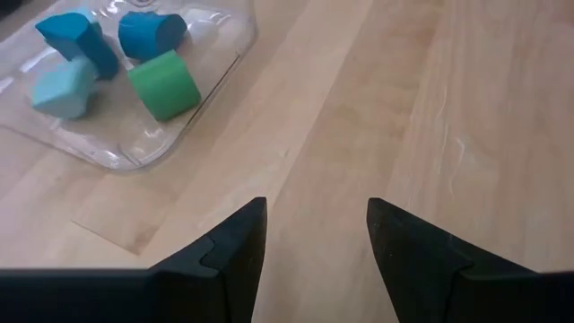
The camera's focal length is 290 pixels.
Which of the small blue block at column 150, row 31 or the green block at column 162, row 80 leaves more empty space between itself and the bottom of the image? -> the small blue block
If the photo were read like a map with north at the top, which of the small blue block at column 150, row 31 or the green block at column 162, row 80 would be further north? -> the small blue block
